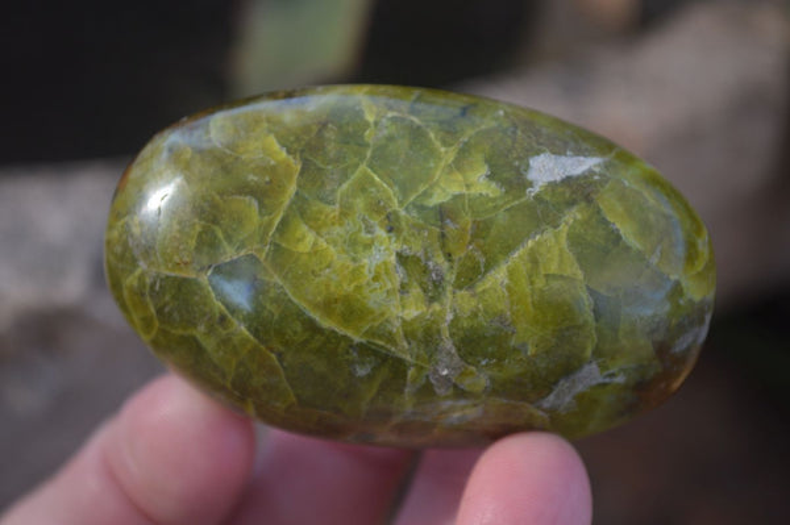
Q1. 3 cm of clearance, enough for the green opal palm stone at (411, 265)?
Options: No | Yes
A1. No

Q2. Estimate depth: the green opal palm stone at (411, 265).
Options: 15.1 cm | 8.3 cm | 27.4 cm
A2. 15.1 cm

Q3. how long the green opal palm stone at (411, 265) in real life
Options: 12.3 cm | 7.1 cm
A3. 7.1 cm

